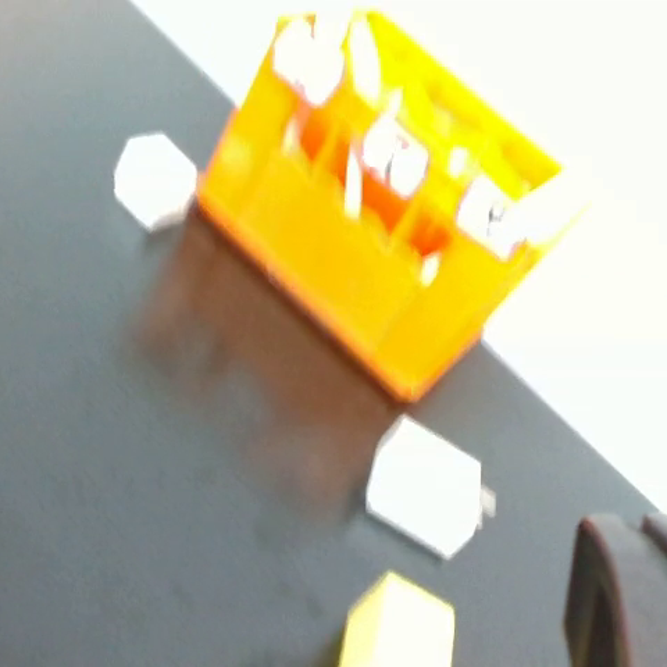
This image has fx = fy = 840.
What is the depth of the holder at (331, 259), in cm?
51.1
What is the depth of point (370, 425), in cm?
50.6
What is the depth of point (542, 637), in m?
0.46
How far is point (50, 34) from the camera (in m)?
0.62
